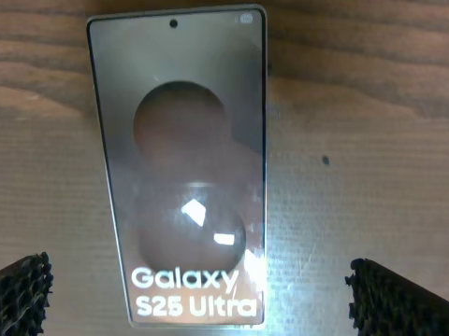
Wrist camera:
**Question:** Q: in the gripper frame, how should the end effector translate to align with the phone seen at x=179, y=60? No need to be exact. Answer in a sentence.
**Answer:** Before approaching the phone, the arm must first move 1 centimetre left and 6 centimetres up.

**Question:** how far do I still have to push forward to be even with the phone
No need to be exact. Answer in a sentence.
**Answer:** The phone lies ahead of the gripper tips, along the gripper axis, by 7 centimetres.

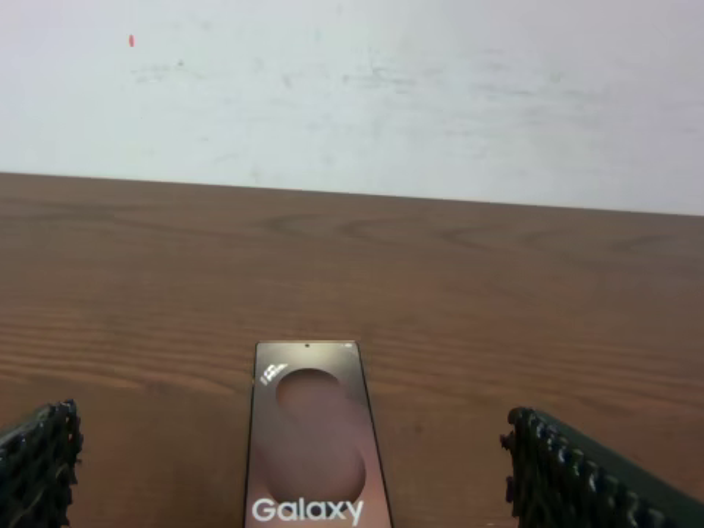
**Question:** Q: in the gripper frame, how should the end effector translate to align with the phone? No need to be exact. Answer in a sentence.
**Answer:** Before approaching the phone, the arm must first move 0 centimetres right and 15 centimetres down.

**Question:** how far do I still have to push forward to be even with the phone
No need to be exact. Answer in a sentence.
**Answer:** The phone lies ahead of the gripper tips, along the gripper axis, by 13 centimetres.

